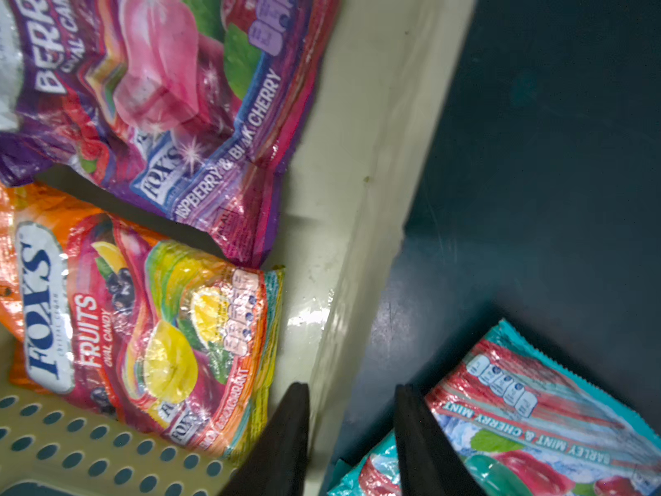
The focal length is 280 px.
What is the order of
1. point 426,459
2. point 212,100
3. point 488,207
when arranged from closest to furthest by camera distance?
point 426,459 < point 212,100 < point 488,207

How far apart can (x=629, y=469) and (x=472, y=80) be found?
21.0cm

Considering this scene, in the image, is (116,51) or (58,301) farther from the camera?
(58,301)

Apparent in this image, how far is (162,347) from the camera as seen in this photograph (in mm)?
138

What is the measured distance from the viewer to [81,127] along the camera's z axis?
0.128 m

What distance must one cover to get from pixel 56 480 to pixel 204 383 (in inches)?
3.28

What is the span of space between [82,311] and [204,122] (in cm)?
10.3

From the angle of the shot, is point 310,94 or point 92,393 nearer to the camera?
point 310,94

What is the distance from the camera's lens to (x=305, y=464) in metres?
0.087

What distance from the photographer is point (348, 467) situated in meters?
0.189

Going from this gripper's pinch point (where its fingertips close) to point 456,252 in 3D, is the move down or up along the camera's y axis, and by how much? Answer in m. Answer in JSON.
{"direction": "up", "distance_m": 0.047}

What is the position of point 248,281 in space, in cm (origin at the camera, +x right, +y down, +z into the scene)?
(-3.5, 1.3, 12.4)

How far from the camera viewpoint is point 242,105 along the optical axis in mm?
114

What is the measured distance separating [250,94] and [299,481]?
0.411ft

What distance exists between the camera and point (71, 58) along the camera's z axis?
116 mm

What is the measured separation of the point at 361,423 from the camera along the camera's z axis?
185 millimetres

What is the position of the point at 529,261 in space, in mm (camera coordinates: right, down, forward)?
(108, 7, 143)

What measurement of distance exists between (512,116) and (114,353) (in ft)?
0.728

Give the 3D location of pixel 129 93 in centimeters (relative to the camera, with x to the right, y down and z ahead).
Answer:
(-8.3, -6.0, 12.0)

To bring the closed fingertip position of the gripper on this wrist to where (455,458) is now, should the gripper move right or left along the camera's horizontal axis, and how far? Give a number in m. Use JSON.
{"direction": "right", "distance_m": 0.022}

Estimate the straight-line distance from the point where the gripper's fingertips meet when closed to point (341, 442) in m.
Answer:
0.120

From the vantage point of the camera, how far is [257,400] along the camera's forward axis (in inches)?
5.79

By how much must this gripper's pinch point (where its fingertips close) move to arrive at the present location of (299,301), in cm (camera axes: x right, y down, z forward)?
(-2.4, -2.0, 6.7)

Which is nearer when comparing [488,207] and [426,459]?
[426,459]

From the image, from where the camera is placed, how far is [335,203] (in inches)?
5.64

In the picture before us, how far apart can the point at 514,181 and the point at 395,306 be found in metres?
0.087

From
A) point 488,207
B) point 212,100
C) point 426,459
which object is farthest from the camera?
point 488,207
